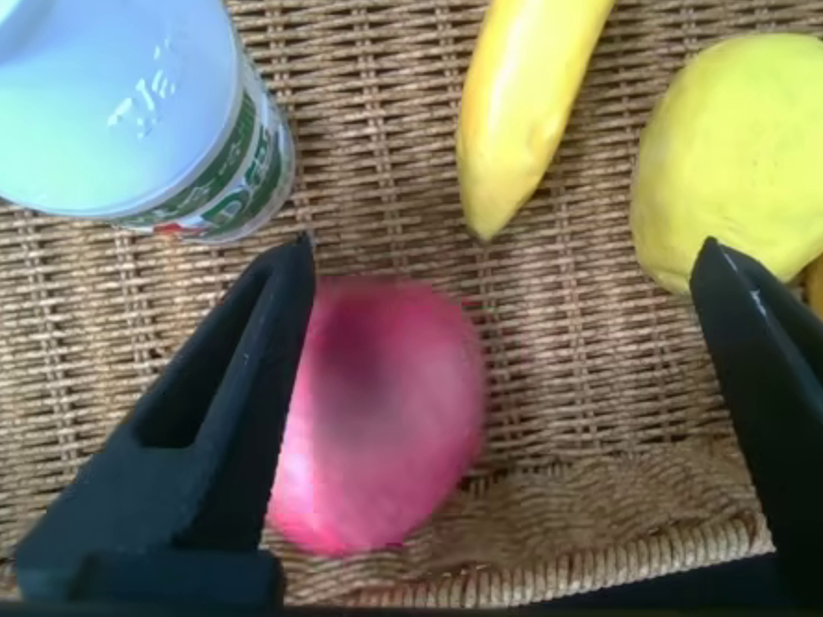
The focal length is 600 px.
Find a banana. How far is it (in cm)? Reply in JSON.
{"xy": [536, 62], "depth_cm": 17.4}
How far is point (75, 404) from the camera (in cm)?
19.3
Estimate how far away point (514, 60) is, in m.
0.174
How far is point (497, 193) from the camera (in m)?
0.184
